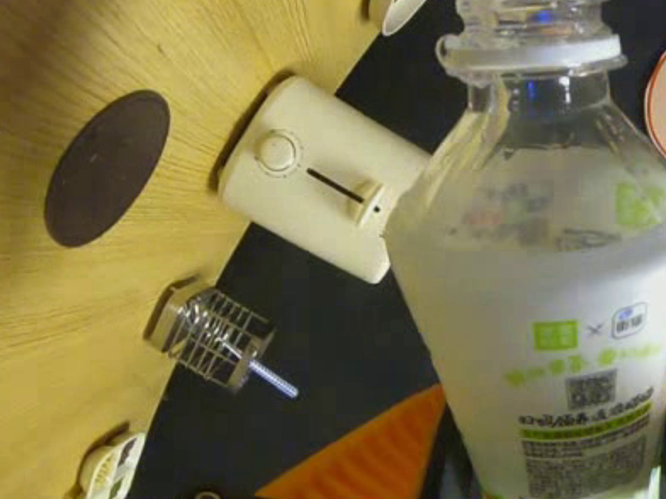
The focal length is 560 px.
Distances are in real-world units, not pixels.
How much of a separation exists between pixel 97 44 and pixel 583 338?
0.630 ft

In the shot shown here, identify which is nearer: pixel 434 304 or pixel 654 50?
pixel 434 304

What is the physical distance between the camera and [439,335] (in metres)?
0.10

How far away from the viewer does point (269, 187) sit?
0.40 metres

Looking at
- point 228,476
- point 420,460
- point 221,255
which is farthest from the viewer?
point 228,476

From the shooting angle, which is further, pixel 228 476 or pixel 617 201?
pixel 228 476

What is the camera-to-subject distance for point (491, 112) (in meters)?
0.08

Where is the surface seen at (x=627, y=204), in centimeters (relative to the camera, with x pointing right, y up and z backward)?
(4.3, 0.7, -7.3)

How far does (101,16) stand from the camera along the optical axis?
0.17m

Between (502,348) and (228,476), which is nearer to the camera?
(502,348)

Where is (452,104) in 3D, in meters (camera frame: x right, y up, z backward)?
(0.148, 0.212, -0.679)

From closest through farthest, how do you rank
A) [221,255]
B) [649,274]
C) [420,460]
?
1. [649,274]
2. [420,460]
3. [221,255]

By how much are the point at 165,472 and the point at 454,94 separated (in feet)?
2.37

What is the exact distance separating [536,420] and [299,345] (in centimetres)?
60.6

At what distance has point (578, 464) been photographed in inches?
3.88

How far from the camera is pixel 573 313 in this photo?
7.6cm

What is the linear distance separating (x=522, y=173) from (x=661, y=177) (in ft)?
0.07

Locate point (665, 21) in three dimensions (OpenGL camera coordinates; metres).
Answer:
(0.493, 0.405, -0.675)

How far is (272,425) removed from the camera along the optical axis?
27.36 inches

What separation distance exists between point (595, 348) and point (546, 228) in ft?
0.08

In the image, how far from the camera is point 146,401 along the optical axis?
0.65m

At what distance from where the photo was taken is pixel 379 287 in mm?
682

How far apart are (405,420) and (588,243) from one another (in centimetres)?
7.5
